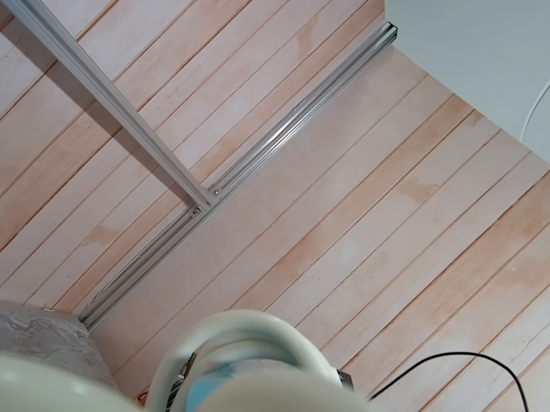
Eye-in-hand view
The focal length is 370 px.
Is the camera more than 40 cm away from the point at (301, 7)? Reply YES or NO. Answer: YES.
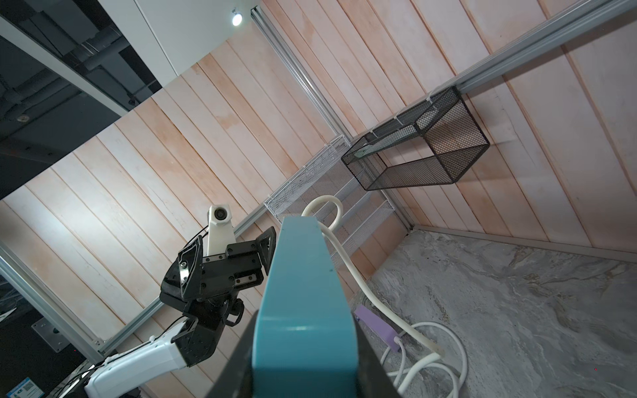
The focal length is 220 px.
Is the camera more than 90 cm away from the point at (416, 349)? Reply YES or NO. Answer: NO.
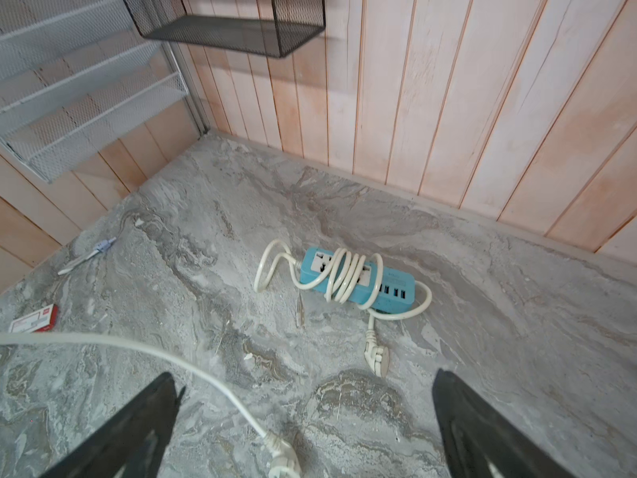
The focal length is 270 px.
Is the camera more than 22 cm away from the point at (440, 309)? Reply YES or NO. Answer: YES.
